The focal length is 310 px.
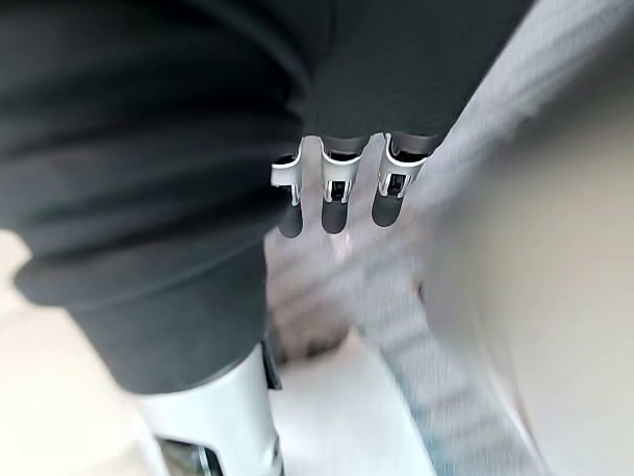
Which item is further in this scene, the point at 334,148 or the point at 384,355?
the point at 384,355

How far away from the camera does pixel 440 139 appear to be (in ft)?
0.367

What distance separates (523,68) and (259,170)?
2.266 ft

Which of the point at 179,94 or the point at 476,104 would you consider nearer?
the point at 179,94

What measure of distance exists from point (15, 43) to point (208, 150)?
2.5 cm

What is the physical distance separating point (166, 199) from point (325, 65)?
4.1 centimetres

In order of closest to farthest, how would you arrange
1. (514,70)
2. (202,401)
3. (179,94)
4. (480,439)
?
(179,94) < (202,401) < (480,439) < (514,70)

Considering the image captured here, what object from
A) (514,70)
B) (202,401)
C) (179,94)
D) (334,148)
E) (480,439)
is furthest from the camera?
(514,70)

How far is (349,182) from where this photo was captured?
0.513 ft

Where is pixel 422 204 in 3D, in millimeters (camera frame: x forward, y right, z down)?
(582, 193, -60)

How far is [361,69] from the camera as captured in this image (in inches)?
2.69

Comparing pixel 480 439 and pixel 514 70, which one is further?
pixel 514 70

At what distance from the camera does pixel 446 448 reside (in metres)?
0.479

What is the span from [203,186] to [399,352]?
1.808 feet

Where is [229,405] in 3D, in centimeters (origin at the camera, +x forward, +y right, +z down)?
(7.5, -2.2, 4.1)

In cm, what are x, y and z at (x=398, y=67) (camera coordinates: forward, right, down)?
(6.9, 1.7, -3.6)

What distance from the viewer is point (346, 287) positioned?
0.602 m

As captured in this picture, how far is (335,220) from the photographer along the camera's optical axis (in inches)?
6.90

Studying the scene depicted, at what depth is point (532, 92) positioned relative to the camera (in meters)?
0.554

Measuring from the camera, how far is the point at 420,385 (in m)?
0.514

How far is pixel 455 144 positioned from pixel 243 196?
61.0cm

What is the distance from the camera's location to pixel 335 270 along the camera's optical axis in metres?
0.619

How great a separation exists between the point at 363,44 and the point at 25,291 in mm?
76
